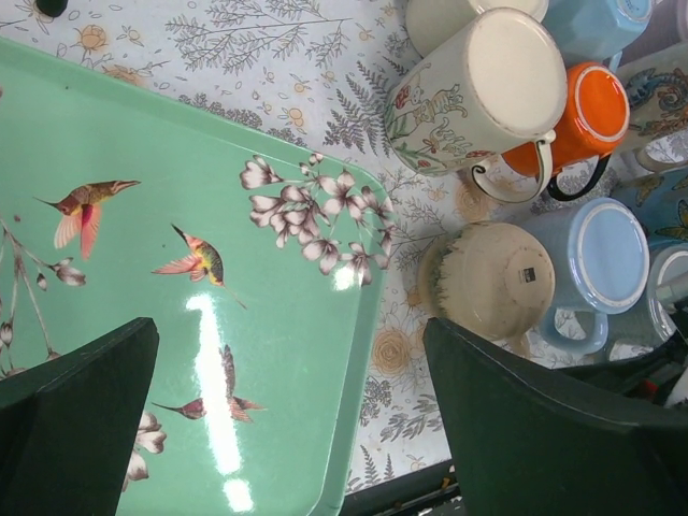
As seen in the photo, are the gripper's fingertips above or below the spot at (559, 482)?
Above.
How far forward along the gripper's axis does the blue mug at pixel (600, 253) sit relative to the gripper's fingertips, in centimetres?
17.8 cm.
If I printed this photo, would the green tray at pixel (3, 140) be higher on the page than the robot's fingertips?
Yes.
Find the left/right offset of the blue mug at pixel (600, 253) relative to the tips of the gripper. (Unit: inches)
Right: 10.2 in.
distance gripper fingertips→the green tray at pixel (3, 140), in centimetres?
27.5 cm.
